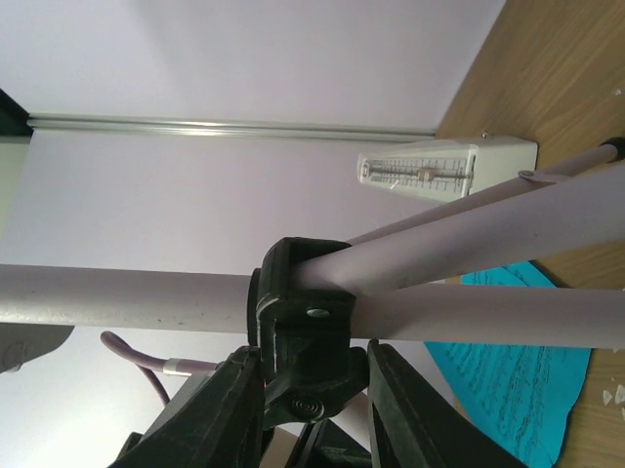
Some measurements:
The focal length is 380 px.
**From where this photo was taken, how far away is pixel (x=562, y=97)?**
39.3 centimetres

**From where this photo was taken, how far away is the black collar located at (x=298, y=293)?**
9.8 centimetres

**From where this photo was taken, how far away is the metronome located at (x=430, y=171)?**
46.5 centimetres

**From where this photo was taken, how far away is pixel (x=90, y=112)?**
88.5 centimetres

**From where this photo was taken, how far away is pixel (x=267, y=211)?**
83.3 centimetres

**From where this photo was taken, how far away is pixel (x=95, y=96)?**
82.6 centimetres

